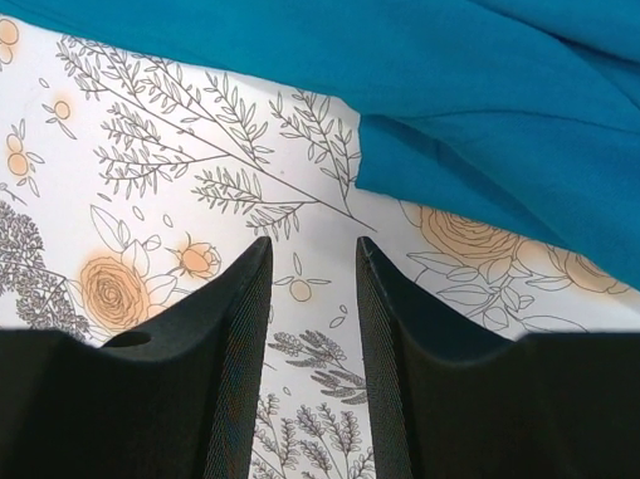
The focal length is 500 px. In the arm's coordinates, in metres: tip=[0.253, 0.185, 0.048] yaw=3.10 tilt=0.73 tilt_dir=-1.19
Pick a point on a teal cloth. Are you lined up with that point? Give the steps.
Teal cloth: pixel (516, 30)
Going straight down, the gripper lands at: (347, 216)
Error right in the image ≈ 0.052 m
Error up in the image ≈ 0.062 m
Image right, in the arm's axes = (cos(yaw), sin(yaw)) = (cos(3.10), sin(3.10)) = (-0.999, 0.042)
Image up, in the arm's axes = (-sin(yaw), cos(yaw)) = (-0.042, -0.999)
Move = error right × image right + error up × image up = 0.052 × (-0.999, 0.042) + 0.062 × (-0.042, -0.999) = (-0.055, -0.060) m
Target = tip + move = (0.253, 0.185) + (-0.055, -0.060) = (0.198, 0.125) m
Distance to move = √((-0.055)² + (-0.060)²) = 0.081 m
Lined up (within 0.02 m)? 0.081 ≥ 0.02, so no
